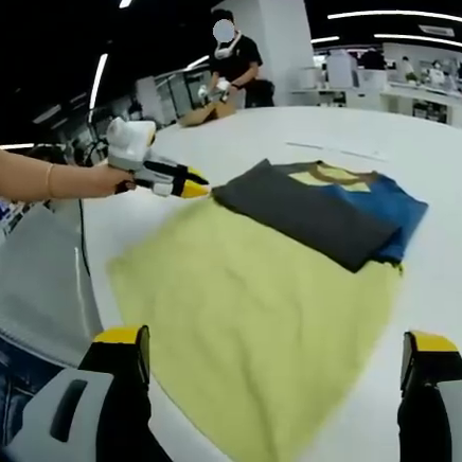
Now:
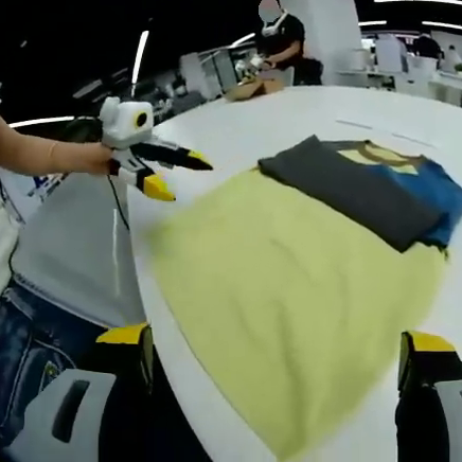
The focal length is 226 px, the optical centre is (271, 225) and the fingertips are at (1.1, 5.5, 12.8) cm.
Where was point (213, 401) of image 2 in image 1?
[183, 428]
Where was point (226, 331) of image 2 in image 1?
[188, 361]
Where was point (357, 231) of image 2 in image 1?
[308, 254]
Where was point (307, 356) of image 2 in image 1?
[268, 380]
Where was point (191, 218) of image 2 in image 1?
[147, 252]
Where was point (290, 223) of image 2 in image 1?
[243, 251]
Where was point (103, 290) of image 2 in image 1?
[68, 332]
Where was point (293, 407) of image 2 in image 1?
[261, 428]
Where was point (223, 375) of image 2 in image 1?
[189, 403]
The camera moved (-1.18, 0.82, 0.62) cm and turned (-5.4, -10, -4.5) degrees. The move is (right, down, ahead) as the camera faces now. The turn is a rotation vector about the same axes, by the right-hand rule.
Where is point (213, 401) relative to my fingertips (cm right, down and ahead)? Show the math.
Match in image 1: (183, 428)
Lens distortion: too large to triangulate
Depth: about 13.6 cm
Right of the camera: about -4.6 cm
Down from the camera: about 14.1 cm
Offset = (right, down, depth) - fingertips = (-4.6, 14.1, 13.6) - (1.1, 5.5, 12.8) = (-5.7, 8.6, 0.8) cm
Would closing now pinch that exact spot? no
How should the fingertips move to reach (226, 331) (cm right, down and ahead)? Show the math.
Match in image 1: (188, 361)
Lens distortion: too large to triangulate
Depth: about 18.4 cm
Right of the camera: about -4.0 cm
Down from the camera: about 9.5 cm
Offset = (right, down, depth) - fingertips = (-4.0, 9.5, 18.4) - (1.1, 5.5, 12.8) = (-5.1, 4.0, 5.6) cm
Would closing now pinch that exact spot? no
